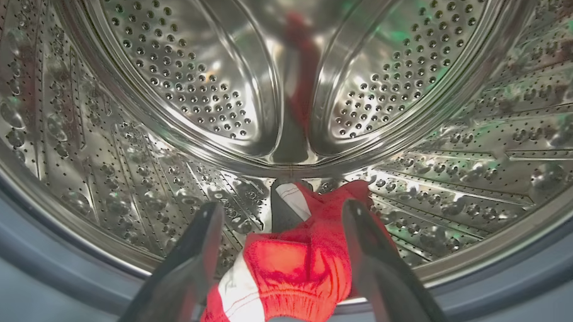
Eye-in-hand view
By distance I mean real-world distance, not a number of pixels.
[request] dist the point at (29,275) to the point at (495,283)?
[reply] That's roughly 9.8 inches.
[request] dist the point at (2,178) to the point at (92,291)?
[reply] That's roughly 3.1 inches.
[request] dist the point at (240,315) to the point at (516,255)?
[reply] That's roughly 6.2 inches.
[request] Find the distance between the point at (29,275) and the camera.
[reply] Maybe 6.0 inches.
